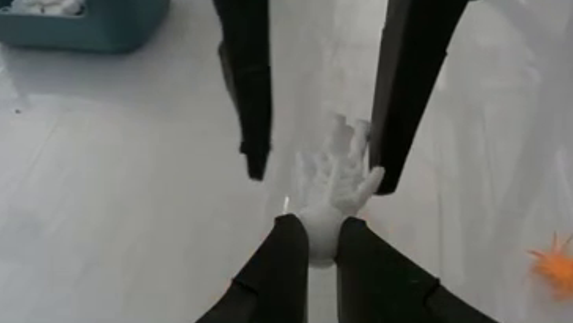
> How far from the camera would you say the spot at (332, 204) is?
10.7 cm
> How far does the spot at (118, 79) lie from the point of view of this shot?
34.4 cm
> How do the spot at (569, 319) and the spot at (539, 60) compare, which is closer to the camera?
the spot at (569, 319)
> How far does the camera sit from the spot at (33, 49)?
37.5 cm
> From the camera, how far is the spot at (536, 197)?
25.3 cm
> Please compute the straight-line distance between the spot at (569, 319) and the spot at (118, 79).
29.2 cm
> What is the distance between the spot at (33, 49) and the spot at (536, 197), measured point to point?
35.0 cm
